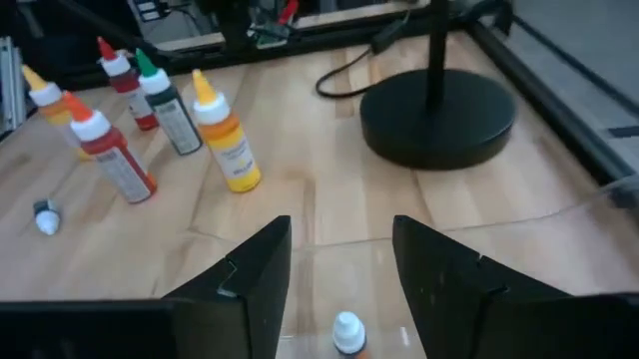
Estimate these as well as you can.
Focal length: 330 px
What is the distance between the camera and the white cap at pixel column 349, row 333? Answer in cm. Approx. 16.9 centimetres.
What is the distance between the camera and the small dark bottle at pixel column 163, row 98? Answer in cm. Approx. 33.8 centimetres.
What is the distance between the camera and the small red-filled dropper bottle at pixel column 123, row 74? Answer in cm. Approx. 39.7 centimetres.
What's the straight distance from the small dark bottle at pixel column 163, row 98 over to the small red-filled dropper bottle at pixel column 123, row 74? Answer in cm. Approx. 10.7 centimetres.
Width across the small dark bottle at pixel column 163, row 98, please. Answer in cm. Approx. 3.1 centimetres.
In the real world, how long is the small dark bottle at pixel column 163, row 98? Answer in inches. Approx. 4.7 inches.
